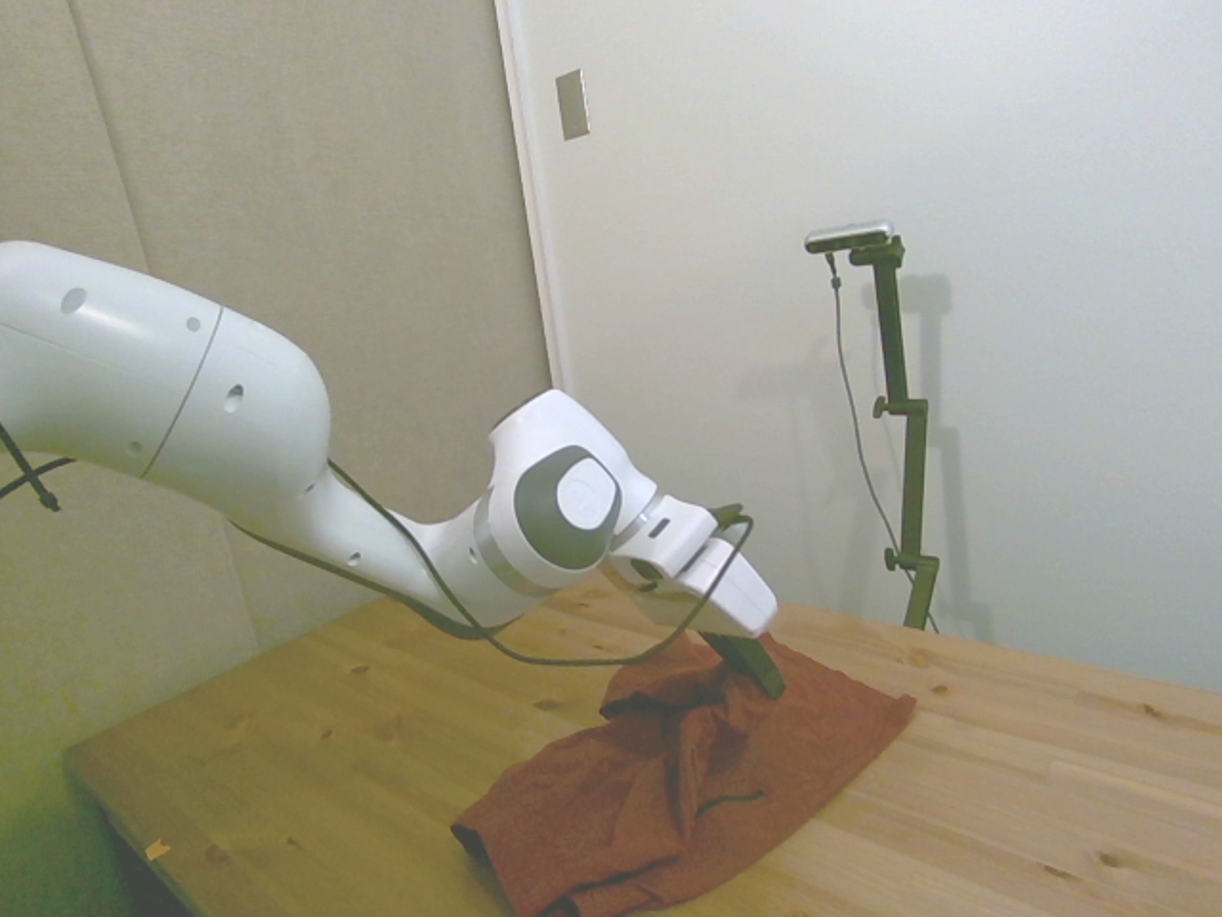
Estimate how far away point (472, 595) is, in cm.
56.7
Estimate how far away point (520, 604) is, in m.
0.57
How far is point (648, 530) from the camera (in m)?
0.61
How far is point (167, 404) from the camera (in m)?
0.38
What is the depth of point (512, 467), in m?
0.56
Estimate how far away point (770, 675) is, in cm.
67.4
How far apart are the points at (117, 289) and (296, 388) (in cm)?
9.8
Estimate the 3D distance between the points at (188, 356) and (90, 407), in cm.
5.1
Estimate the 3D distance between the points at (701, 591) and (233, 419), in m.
0.34
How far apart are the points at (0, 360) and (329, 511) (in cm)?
21.2
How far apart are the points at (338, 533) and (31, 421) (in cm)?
20.3
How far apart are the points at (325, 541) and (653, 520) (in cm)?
25.4
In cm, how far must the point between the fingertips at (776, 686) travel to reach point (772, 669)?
2.3
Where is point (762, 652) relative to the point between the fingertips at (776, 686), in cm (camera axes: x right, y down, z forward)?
-1.6, -3.6, -1.7
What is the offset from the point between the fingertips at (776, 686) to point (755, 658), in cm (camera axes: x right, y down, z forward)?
-2.3, -3.2, -2.1
